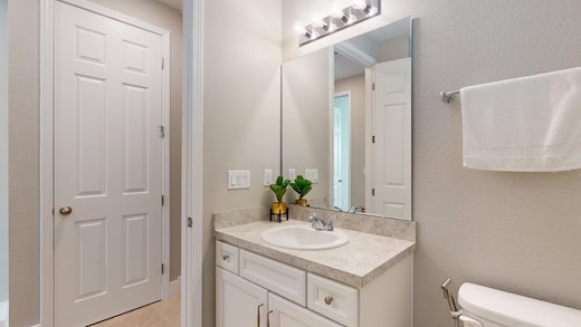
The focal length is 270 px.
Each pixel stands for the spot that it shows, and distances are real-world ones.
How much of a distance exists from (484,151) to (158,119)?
2.39 meters

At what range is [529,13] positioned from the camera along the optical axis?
1026 mm

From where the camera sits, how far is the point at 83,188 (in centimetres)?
213

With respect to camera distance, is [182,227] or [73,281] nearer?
[182,227]

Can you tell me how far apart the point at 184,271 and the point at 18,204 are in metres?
1.21

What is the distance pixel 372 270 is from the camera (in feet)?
3.31

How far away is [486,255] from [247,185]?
1.35m

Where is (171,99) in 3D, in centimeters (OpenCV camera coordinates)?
(-103, -56, 252)

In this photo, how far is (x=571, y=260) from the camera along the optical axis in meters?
0.94

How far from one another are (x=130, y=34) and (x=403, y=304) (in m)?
2.70

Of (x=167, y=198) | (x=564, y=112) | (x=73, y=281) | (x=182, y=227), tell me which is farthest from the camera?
(x=167, y=198)

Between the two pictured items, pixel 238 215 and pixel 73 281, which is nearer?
pixel 238 215

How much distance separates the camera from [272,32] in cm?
198

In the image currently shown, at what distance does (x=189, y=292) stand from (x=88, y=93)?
1.63 metres

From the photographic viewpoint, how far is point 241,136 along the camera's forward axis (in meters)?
1.80

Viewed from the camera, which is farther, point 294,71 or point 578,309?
point 294,71

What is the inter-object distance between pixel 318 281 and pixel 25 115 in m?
2.13

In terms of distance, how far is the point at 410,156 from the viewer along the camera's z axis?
135 centimetres

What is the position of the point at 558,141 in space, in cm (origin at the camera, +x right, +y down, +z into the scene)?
(96, -8, 90)

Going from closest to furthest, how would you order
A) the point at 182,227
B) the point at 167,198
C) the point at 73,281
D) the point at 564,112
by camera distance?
the point at 564,112 < the point at 182,227 < the point at 73,281 < the point at 167,198

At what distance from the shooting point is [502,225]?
42.7 inches

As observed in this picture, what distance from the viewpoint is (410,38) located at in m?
1.34

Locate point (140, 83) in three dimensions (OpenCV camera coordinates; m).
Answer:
(-1.21, -0.66, 2.36)
